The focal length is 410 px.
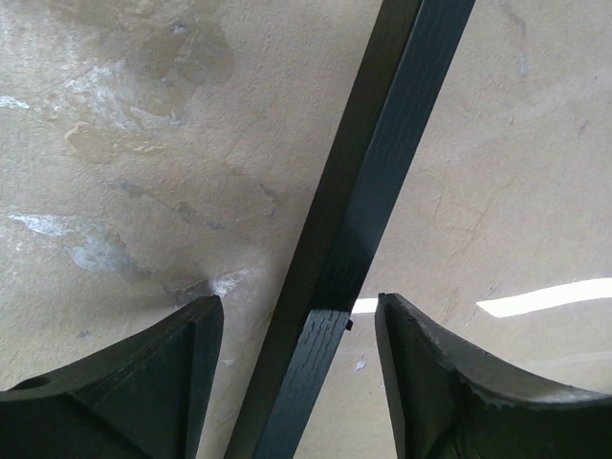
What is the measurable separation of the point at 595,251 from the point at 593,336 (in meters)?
0.069

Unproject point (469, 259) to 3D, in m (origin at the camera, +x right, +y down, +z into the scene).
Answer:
(0.079, 0.015, 0.195)

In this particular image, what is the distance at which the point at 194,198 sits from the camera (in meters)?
0.141

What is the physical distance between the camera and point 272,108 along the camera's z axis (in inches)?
5.48

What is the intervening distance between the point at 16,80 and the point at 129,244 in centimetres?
5.5

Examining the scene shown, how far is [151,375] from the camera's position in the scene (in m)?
0.089

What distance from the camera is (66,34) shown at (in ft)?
0.373

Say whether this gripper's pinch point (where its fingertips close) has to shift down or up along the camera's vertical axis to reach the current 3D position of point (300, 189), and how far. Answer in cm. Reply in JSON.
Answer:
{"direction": "up", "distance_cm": 4.1}

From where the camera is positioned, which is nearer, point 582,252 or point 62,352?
point 62,352

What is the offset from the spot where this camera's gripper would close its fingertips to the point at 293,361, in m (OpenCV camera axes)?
(-0.003, 0.024, 0.009)

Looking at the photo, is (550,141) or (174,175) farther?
(550,141)

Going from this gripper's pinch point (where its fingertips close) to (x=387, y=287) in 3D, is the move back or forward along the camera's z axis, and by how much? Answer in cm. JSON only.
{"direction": "forward", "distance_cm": 3.6}

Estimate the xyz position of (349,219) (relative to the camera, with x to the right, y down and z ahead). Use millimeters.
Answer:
(15, -4, 145)

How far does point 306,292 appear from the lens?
0.153 metres

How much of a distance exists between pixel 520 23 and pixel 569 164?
0.251ft

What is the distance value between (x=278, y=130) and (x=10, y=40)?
77 mm

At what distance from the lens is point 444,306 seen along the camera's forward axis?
201 mm

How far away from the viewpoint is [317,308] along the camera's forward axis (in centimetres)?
15.2

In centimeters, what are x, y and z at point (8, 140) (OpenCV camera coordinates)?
(-8.4, -2.5, 11.8)

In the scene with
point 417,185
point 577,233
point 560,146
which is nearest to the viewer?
point 417,185

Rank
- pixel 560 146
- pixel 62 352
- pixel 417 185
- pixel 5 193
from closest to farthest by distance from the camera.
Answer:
1. pixel 5 193
2. pixel 62 352
3. pixel 417 185
4. pixel 560 146

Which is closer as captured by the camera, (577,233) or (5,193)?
(5,193)

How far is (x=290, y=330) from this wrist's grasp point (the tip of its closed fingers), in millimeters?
16

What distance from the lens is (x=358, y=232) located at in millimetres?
148

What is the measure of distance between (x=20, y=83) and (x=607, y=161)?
0.251 m

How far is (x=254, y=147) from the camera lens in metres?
0.142
